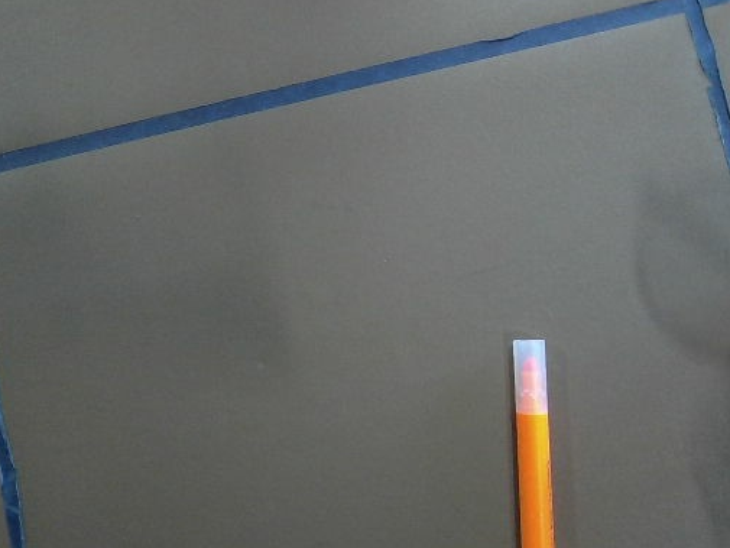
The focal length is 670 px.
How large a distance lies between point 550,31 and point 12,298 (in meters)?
0.32

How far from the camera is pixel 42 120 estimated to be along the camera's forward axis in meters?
0.37

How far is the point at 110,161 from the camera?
36.4 cm

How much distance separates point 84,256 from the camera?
0.36 meters

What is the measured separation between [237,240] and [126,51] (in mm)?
122

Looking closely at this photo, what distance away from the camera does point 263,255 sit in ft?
1.16

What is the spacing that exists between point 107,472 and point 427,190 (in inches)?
8.65

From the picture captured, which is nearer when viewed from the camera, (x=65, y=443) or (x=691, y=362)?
(x=691, y=362)

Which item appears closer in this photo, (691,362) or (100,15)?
(691,362)

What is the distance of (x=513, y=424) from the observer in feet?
1.10

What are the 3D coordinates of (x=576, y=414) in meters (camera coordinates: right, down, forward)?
(0.106, 0.070, 0.334)

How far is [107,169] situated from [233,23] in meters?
0.10

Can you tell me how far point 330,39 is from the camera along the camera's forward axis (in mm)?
360

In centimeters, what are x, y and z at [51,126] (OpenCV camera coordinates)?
(-17.0, -8.0, 36.9)

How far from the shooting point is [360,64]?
0.36 m

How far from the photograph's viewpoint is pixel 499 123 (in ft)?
1.15

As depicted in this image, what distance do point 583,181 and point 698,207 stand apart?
0.196 ft

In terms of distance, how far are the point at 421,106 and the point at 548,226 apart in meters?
0.09

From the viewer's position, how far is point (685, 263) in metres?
0.34

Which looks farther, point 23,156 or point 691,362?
point 23,156

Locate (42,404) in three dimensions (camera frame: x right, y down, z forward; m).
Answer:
(-0.168, 0.068, 0.356)
